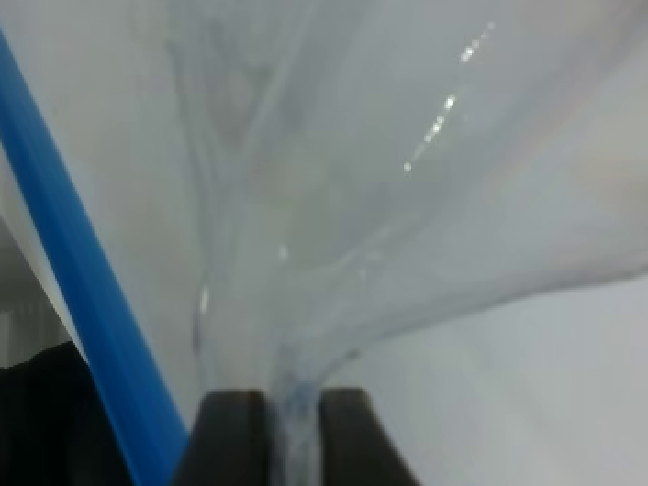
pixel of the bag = x=395, y=109
